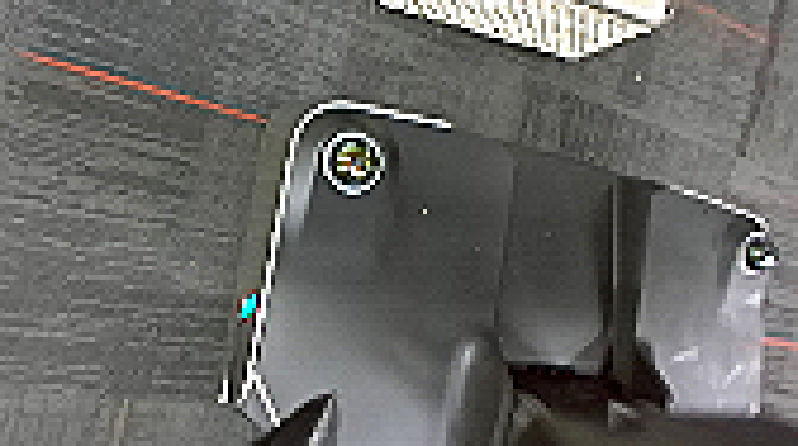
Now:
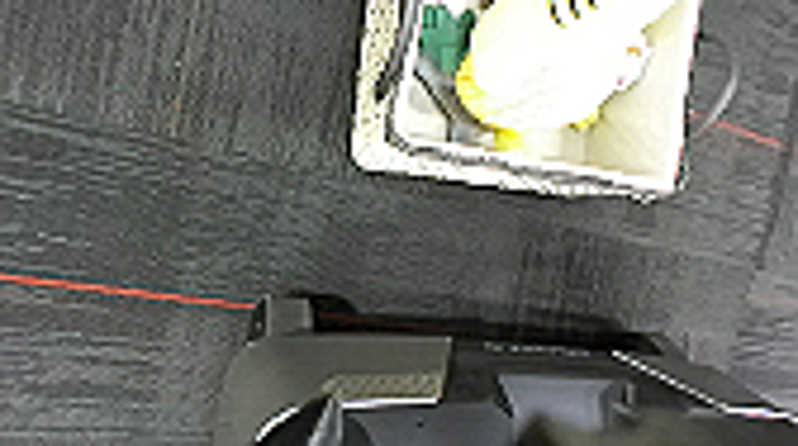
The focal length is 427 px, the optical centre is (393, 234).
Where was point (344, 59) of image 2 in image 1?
out of view
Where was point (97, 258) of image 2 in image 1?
[145, 60]
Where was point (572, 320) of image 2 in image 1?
hidden
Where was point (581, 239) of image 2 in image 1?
[578, 104]
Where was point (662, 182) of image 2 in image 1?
[653, 11]
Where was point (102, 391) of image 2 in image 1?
[147, 183]
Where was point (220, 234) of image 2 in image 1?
[255, 52]
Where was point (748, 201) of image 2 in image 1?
[732, 91]
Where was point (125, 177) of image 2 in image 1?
out of view
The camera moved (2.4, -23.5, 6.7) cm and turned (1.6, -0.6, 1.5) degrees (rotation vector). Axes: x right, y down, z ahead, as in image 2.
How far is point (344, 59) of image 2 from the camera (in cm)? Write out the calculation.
In image 1: out of view, so can't triangulate
Depth ≈ 56.2 cm
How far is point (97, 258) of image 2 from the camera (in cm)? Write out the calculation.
In image 1: (145, 60)
Lens distortion: small
With the camera's turn undone = (145, 60) rotated by (-1.6, 0.6, -1.5) degrees = (149, 81)
Parallax in y = 81 - 258 = -177 px
Pixels from centre = 81 - 234 = -153 px
Depth = (focal length * move down - pixels from centre * move ahead) / parallax = (427 * (-23.5) - (-153) * 6.7) / (-177) = (-10034.5 - (-1025.1)) / (-177) = -9009.4 / (-177) = 50.9 cm
